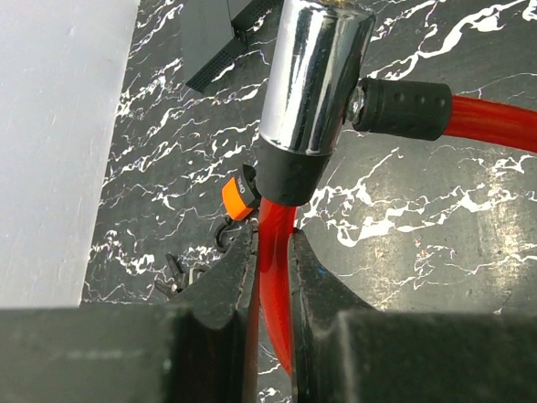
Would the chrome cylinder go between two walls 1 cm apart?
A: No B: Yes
A: No
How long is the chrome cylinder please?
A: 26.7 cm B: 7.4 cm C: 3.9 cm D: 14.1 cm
C: 3.9 cm
